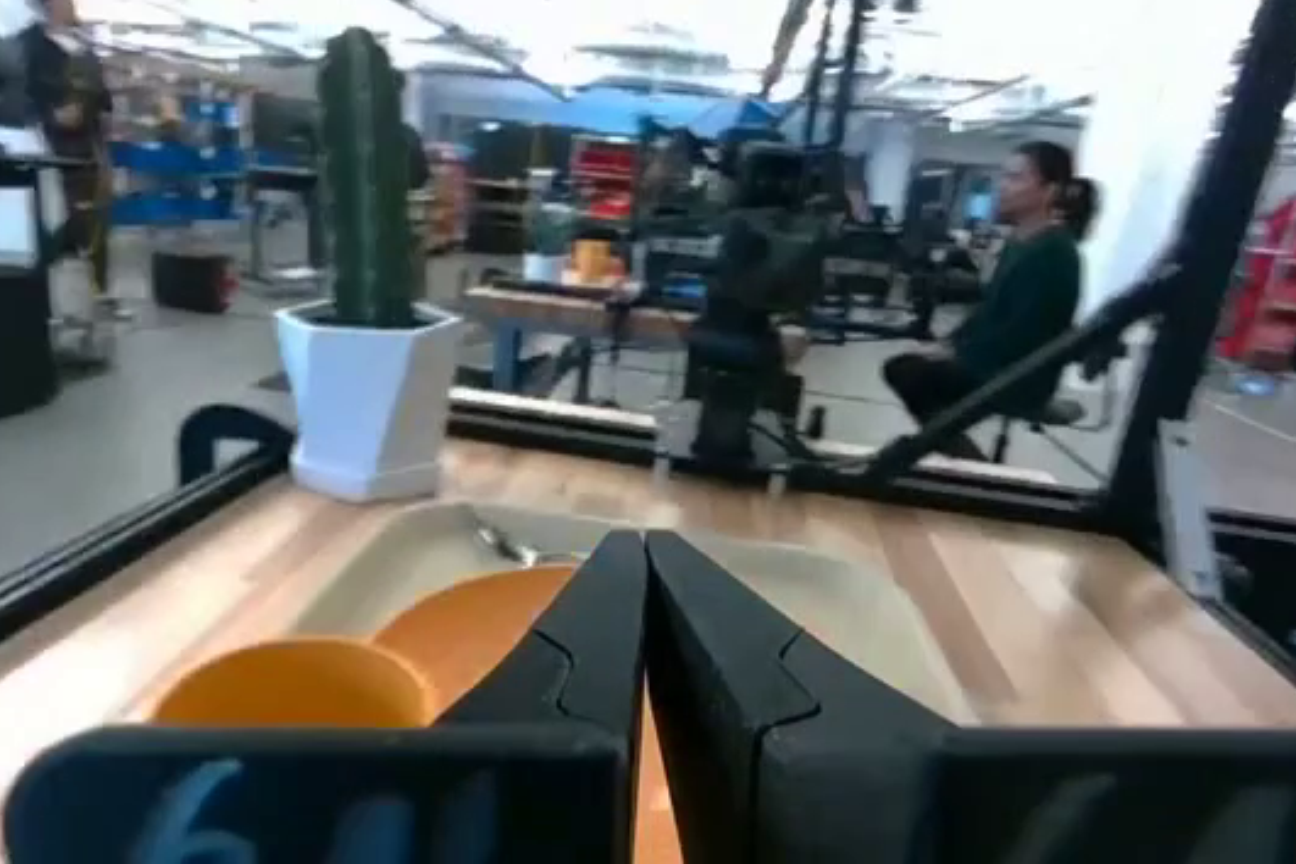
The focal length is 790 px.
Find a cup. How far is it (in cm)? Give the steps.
Location: (318, 679)
Edges: (179, 681), (431, 684)
Apparent size = √((431 − 179)² + (684 − 681)²) = 252 px
Real size ≈ 7.4 cm
Distance = focal length × real size ÷ apparent size = 790 × 7.4 ÷ 252 = 23.2 cm
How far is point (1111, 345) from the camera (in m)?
0.701
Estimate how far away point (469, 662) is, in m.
0.421
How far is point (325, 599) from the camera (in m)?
0.451
